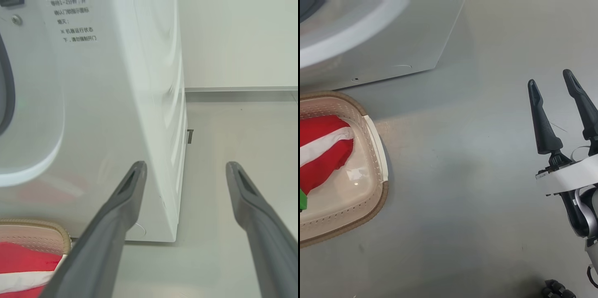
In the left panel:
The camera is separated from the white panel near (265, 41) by 619 millimeters.
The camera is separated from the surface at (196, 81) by 770 millimeters.
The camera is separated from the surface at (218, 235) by 429 millimeters.
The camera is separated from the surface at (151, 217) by 348 millimeters.
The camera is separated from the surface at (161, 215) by 340 millimeters.
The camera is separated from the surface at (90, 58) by 176 millimeters.
